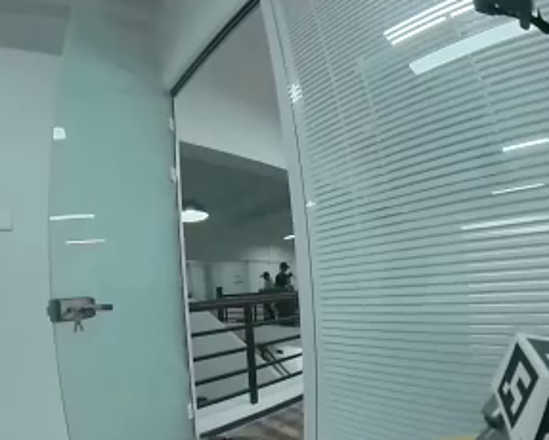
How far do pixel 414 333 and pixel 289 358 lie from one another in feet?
7.128

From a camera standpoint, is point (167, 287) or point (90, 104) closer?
point (90, 104)

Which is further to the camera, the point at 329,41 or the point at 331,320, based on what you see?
the point at 329,41

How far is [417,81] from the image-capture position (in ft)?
2.529

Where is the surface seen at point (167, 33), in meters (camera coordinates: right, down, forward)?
(-0.703, -1.391, 1.910)

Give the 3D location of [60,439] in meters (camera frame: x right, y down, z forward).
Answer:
(-1.061, 1.081, 0.921)

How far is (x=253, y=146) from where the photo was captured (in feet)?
8.475

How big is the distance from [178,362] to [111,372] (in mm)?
573

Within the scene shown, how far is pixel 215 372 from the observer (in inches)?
77.96

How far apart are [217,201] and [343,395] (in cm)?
263.9

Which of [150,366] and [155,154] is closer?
[150,366]

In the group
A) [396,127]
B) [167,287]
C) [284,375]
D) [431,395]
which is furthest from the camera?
[284,375]

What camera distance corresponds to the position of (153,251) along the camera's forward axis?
133.3cm

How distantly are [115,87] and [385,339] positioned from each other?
149.7cm

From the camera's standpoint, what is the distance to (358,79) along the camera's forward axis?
0.893 m

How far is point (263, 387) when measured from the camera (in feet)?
7.341

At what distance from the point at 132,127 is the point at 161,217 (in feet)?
1.596

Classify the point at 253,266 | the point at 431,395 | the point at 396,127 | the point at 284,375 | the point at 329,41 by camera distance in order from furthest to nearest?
the point at 253,266
the point at 284,375
the point at 329,41
the point at 396,127
the point at 431,395

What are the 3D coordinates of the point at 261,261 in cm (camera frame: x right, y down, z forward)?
(-14.6, 46.8, 331.2)

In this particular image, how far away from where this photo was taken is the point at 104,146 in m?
1.075

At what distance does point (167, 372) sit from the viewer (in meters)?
1.226

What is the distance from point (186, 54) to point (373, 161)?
1392 mm

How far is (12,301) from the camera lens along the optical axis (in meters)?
0.981
